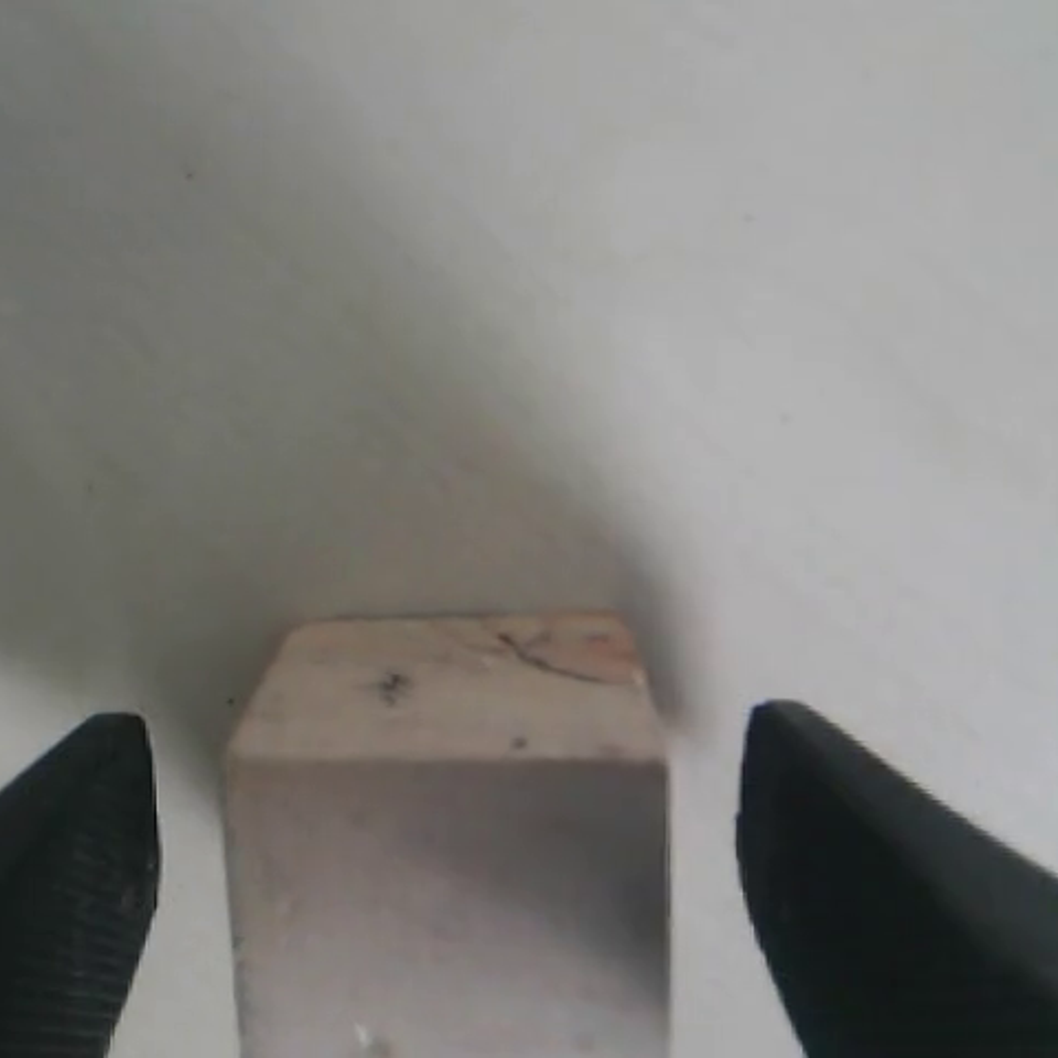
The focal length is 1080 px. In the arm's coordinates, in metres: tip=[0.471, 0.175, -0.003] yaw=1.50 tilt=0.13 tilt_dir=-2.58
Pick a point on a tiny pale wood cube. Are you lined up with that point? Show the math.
Tiny pale wood cube: at (448, 827)
Where the gripper would land: (449, 793)
Offset right in the image: about 0.001 m
Offset up in the image: about 0.008 m (as if seen from straight overhead; perspective puts the point's pixel below the landing spot)
Image right, in the arm's axes = (cos(yaw), sin(yaw)) = (cos(1.50), sin(1.50)) = (0.071, 0.997)
Image up, in the arm's axes = (-sin(yaw), cos(yaw)) = (-0.997, 0.071)
Move = offset right * image right + offset up * image up = 0.001 * (0.071, 0.997) + 0.008 * (-0.997, 0.071) = (-0.008, 0.002) m
New position = tip + move = (0.471, 0.175) + (-0.008, 0.002) = (0.463, 0.177) m
Distance to move = sqrt((-0.008)^2 + 0.002^2) = 0.008 m
Lined up (within 0.02 m)? 0.008 < 0.02, so yes
